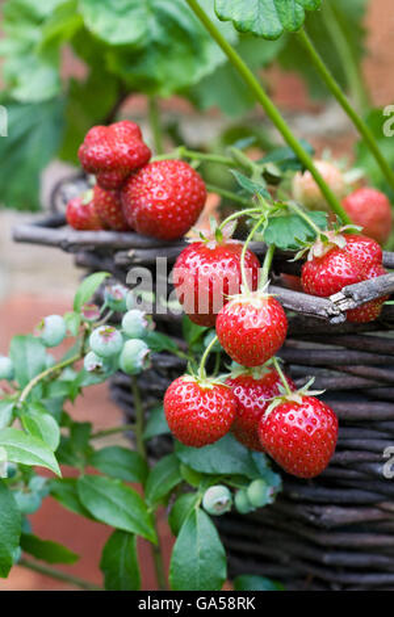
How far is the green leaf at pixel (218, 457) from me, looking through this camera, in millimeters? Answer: roughly 456 mm
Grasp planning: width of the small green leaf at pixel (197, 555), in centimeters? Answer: roughly 2.1 cm
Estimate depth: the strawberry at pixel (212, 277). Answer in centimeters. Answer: roughly 41.9 cm
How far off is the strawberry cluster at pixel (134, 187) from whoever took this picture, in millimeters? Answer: roughly 467 mm
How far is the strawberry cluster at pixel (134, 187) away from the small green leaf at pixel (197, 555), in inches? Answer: roughly 6.1 in
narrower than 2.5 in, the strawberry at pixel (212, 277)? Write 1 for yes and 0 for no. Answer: 1
